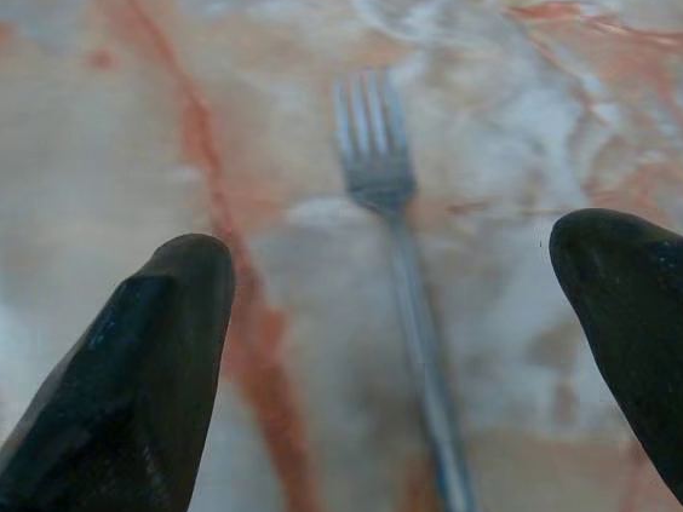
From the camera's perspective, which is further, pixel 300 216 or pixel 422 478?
pixel 300 216

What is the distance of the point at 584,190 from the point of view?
6.98 inches

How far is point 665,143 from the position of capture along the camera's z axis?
0.619 feet

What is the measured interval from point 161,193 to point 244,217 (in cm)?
3.8

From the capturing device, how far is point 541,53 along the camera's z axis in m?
0.228

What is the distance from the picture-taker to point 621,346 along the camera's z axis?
0.264 ft

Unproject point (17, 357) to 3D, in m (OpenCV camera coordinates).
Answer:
(-0.102, 0.032, 0.154)

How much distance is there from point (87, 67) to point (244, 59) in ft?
0.267

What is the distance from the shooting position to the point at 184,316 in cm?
7.1

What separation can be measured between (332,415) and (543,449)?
57 mm

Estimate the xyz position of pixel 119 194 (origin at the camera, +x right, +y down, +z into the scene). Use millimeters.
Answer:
(-88, -24, 195)

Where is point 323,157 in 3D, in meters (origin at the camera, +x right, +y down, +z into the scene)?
(-0.007, -0.039, 0.197)

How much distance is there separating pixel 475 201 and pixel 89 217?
147mm

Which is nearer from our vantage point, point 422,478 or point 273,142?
point 422,478

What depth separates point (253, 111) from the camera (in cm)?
21.8

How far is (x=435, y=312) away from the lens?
0.499 feet

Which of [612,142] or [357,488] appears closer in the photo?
[357,488]

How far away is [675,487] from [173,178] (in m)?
0.185

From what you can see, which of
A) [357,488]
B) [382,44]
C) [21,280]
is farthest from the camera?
[382,44]

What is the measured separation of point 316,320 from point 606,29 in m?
0.207

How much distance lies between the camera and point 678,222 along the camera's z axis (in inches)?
6.57

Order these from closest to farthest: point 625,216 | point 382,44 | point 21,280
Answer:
point 625,216 → point 21,280 → point 382,44

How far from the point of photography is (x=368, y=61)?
9.26 inches
